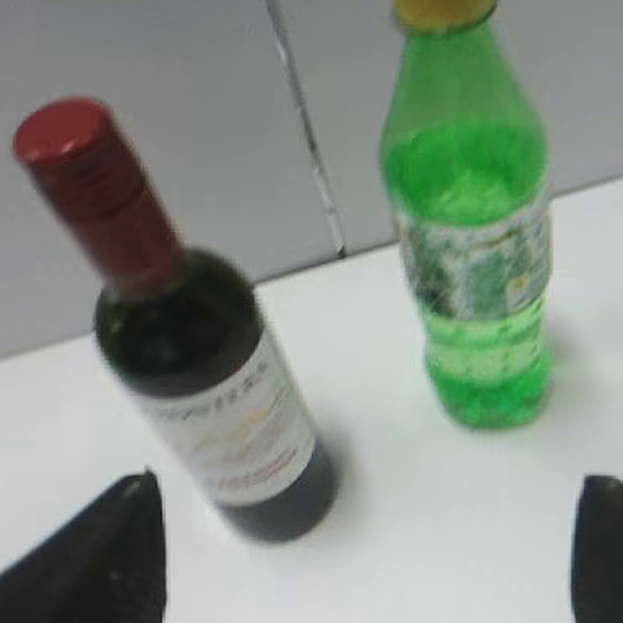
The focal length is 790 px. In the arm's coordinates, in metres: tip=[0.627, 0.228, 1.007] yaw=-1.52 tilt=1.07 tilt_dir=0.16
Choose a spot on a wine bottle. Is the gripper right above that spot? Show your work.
Wine bottle: pixel (182, 336)
Spot straight below the gripper: below the picture
Error right in the picture: about -0.085 m
Error up in the picture: about 0.129 m
Picture right, in the arm's axes = (cos(yaw), sin(yaw)) = (cos(-1.52), sin(-1.52)) = (0.051, -0.999)
Picture up, in the arm's axes = (-sin(yaw), cos(yaw)) = (0.999, 0.051)
Move = error right * picture right + error up * picture up = -0.085 * (0.051, -0.999) + 0.129 * (0.999, 0.051) = (0.125, 0.091) m
New position = tip + move = (0.627, 0.228) + (0.125, 0.091) = (0.752, 0.319) m
Length of the move = sqrt(0.125^2 + 0.091^2) = 0.155 m
Lined up (within 0.02 m)? 0.155 >= 0.02, so no
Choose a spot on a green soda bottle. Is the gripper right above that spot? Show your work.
Green soda bottle: pixel (464, 150)
Spot straight below the gripper: below the picture
Error right in the picture: about 0.023 m
Error up in the picture: about 0.186 m
Picture right, in the arm's axes = (cos(yaw), sin(yaw)) = (cos(-1.52), sin(-1.52)) = (0.051, -0.999)
Picture up, in the arm's axes = (-sin(yaw), cos(yaw)) = (0.999, 0.051)
Move = error right * picture right + error up * picture up = 0.023 * (0.051, -0.999) + 0.186 * (0.999, 0.051) = (0.187, -0.013) m
New position = tip + move = (0.627, 0.228) + (0.187, -0.013) = (0.814, 0.215) m
Length of the move = sqrt(0.187^2 + (-0.013)^2) = 0.187 m
Lined up (within 0.02 m)? 0.187 >= 0.02, so no
